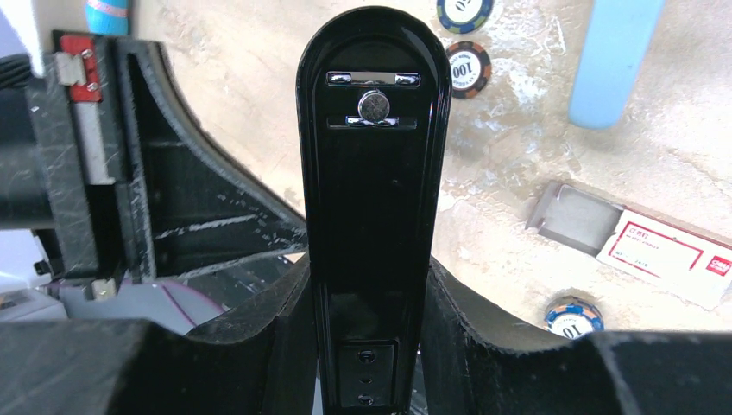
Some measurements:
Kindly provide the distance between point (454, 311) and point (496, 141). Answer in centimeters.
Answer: around 21.8 cm
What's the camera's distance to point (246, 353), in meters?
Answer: around 0.052 m
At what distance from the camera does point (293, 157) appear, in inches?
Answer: around 14.7 in
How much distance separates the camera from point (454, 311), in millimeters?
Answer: around 85 mm
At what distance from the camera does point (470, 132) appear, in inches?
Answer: around 11.2 in
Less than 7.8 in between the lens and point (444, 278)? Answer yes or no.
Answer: yes
